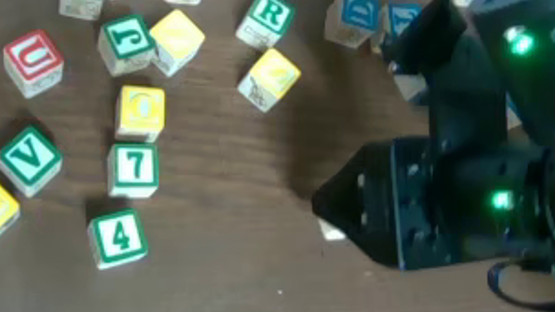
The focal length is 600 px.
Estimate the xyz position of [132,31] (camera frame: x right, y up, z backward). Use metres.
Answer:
(-0.102, 0.087, -0.406)

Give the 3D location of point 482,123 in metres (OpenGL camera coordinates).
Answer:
(0.103, 0.017, -0.331)

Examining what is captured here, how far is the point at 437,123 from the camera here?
323mm

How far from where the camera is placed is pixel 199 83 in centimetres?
45.0

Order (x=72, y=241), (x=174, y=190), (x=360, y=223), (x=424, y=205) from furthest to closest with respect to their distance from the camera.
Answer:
(x=174, y=190), (x=72, y=241), (x=360, y=223), (x=424, y=205)

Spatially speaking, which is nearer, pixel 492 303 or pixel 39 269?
pixel 39 269

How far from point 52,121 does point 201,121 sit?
0.110 m

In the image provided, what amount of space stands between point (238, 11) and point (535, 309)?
12.86 inches

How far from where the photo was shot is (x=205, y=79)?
17.81 inches

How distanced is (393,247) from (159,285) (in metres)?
0.167

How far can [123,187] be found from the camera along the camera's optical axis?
375 mm

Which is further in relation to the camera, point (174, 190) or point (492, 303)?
point (492, 303)

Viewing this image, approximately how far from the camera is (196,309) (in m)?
0.401

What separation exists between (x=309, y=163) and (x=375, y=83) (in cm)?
9.7

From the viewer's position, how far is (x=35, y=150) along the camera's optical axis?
357mm

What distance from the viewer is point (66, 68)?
41.2cm

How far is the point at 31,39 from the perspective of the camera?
0.376m

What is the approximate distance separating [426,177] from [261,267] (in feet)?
0.519

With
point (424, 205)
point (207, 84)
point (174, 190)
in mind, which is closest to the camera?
point (424, 205)

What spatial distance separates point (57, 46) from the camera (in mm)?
414

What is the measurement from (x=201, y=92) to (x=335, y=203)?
0.462ft

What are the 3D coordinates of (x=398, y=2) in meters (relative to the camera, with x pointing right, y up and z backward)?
(0.103, 0.134, -0.546)

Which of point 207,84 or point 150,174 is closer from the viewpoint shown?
point 150,174
